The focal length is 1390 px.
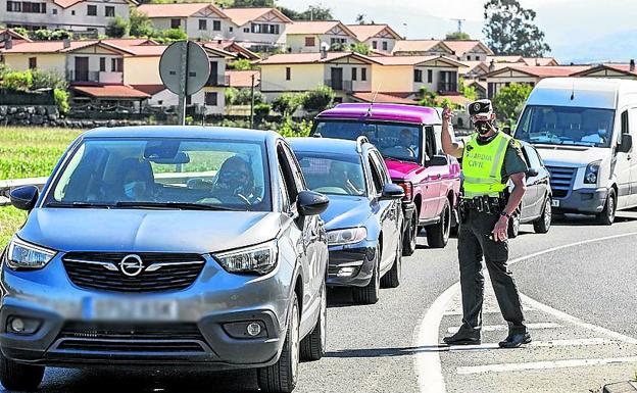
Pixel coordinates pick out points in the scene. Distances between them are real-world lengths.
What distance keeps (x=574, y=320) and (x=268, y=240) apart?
5.30m

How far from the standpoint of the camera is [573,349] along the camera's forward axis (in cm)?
1075

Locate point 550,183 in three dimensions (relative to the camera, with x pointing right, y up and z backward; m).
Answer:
(4.62, 0.26, -27.67)

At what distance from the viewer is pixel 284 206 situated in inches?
354

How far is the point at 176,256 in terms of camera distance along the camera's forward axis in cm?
773

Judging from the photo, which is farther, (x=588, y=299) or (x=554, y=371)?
(x=588, y=299)

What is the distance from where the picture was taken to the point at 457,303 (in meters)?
13.7

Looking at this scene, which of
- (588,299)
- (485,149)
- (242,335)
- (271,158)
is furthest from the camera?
(588,299)

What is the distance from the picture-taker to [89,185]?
896 centimetres

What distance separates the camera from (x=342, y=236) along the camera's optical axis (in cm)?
1327

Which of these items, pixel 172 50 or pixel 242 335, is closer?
pixel 242 335

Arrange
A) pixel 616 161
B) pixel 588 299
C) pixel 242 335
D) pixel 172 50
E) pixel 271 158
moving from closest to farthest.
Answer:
pixel 242 335, pixel 271 158, pixel 588 299, pixel 172 50, pixel 616 161

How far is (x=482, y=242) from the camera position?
1088 centimetres

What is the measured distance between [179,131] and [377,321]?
11.3ft

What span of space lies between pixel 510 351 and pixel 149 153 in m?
3.27

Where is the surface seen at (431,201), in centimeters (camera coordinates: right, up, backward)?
(164, -7, -2025)

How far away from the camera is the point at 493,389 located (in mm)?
8938

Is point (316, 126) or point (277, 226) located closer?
point (277, 226)

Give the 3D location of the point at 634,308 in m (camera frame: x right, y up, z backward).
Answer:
(3.11, -1.10, -13.68)

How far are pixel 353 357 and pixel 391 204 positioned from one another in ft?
16.6

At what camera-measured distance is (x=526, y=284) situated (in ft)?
52.7

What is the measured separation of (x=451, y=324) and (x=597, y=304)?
8.05 feet

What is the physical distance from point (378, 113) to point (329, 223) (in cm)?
711
